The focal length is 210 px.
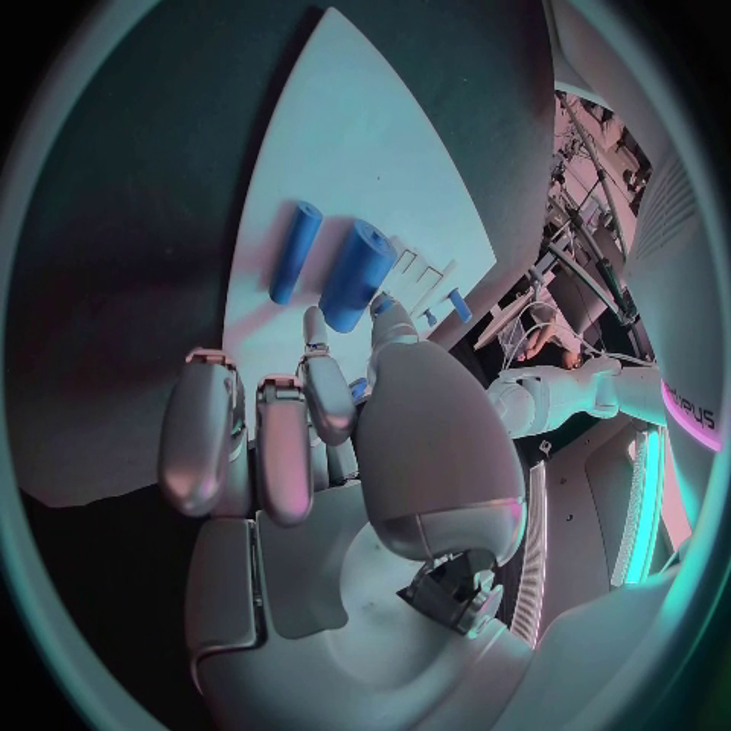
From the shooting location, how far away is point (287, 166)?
0.075 meters

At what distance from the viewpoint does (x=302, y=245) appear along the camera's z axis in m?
0.096

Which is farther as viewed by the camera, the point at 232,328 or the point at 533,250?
the point at 533,250

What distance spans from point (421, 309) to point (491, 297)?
0.385m

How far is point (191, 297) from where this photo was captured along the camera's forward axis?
3.72 inches

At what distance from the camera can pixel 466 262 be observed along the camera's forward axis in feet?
0.814

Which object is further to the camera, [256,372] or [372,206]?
[256,372]

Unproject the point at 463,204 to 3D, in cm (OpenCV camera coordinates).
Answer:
(9.7, -12.0, 15.6)

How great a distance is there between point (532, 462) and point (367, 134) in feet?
12.052

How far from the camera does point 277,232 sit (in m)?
0.098

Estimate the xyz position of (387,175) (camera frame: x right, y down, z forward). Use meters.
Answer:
(0.017, -0.092, 0.104)

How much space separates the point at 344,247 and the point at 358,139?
0.172ft

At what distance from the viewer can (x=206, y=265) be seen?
0.290ft

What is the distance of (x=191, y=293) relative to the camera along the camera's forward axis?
0.304ft

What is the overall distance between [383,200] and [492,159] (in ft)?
0.401

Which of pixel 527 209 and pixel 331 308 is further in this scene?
pixel 527 209

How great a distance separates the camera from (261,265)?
10.8cm

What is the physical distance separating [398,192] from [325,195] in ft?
0.172

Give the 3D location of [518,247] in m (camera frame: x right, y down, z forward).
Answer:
(0.330, -0.195, 0.325)

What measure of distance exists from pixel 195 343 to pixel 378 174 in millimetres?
151

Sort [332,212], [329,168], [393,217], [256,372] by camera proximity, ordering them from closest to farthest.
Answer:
[329,168]
[332,212]
[393,217]
[256,372]

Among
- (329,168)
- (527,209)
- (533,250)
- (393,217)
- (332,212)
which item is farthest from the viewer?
(533,250)

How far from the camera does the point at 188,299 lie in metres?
0.094
